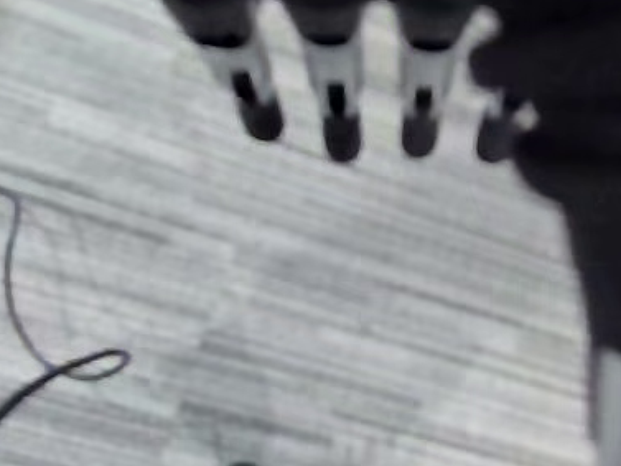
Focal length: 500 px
Operator: Am I right that the surface at [409, 130] is closer to the camera than the surface at [195, 437], or not? Answer yes or no.
Robot: Yes
Operator: does the surface at [501, 99] exceed 240 mm in distance from the camera
Answer yes or no.
Robot: No
Operator: What is the depth value of the surface at [213, 364]?
Robot: About 590 mm
Operator: What's the z-distance of the surface at [145, 213] from the camera?
Robot: About 628 mm
Operator: What depth does the camera see the surface at [536, 27] at?
Robot: About 53 mm
Operator: Looking at this photo, what's the depth of the surface at [191, 443]?
Robot: About 567 mm
